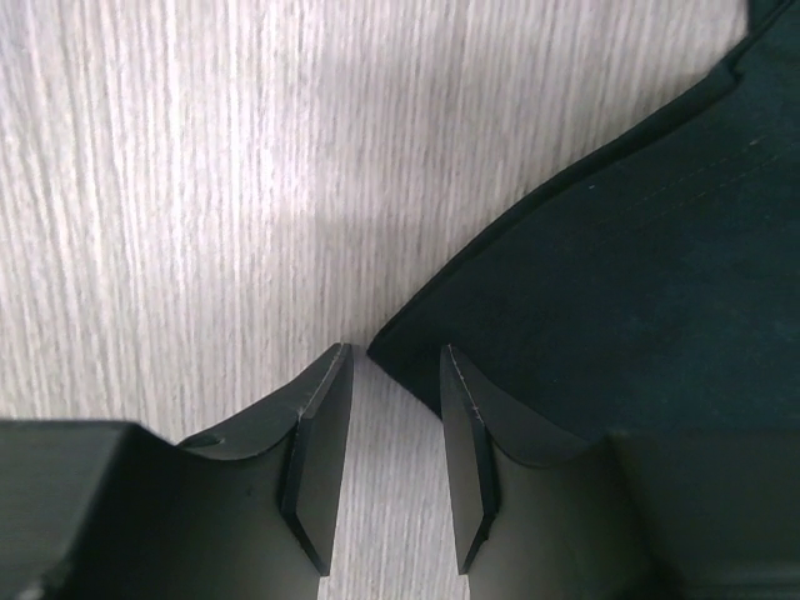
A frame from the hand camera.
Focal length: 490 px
The distance from the gripper fingertips to the black cloth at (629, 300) is what? Use cm. Round it. Just the number. 7
